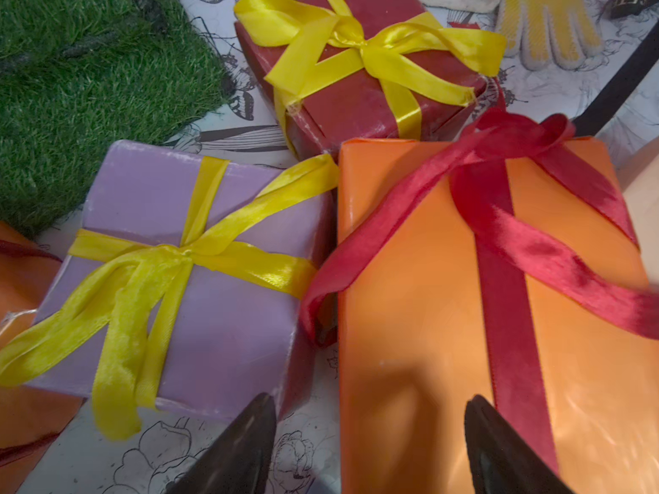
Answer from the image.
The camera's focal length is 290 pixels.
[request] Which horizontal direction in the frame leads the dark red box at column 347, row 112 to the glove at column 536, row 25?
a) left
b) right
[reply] b
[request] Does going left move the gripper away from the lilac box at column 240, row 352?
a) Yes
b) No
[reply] b
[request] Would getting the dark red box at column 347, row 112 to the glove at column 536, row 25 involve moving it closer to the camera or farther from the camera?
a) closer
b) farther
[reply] b
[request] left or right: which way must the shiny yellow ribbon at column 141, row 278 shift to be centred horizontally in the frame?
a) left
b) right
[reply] b
